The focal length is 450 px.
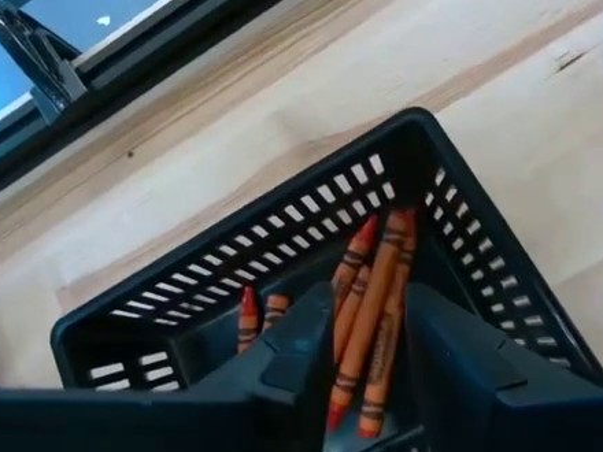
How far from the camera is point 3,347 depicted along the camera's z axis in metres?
0.239

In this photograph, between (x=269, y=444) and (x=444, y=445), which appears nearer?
(x=269, y=444)

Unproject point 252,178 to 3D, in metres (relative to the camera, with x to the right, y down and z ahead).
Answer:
(-0.023, -0.023, 0.215)

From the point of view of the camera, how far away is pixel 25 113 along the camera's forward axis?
9.35 inches

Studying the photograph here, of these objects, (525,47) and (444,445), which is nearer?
(444,445)

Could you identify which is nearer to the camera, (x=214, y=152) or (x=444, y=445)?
(x=444, y=445)

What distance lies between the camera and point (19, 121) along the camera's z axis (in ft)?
0.787

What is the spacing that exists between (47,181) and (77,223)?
33mm

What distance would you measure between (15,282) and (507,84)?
0.264 meters

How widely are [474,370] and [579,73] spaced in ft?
0.561

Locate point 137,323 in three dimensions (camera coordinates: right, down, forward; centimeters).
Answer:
(-6.7, 4.0, 18.6)

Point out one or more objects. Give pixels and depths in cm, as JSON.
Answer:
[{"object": "black basket", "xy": [468, 211], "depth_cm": 14.4}, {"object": "orange crayon", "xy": [374, 336], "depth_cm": 17.0}]

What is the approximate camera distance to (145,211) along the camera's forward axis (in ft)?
0.751

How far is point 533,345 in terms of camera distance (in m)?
0.138

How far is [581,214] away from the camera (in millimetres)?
170

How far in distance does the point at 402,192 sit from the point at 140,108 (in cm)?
15.0

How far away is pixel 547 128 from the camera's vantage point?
0.180m

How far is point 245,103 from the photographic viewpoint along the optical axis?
0.224 metres
